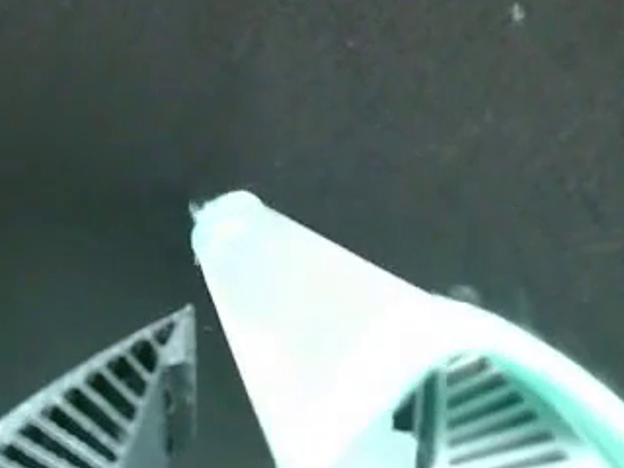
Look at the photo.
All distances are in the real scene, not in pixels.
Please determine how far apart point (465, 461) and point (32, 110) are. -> 31.1 centimeters
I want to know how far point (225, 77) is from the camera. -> 35.5 centimeters
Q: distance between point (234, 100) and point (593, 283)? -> 15.1 centimeters
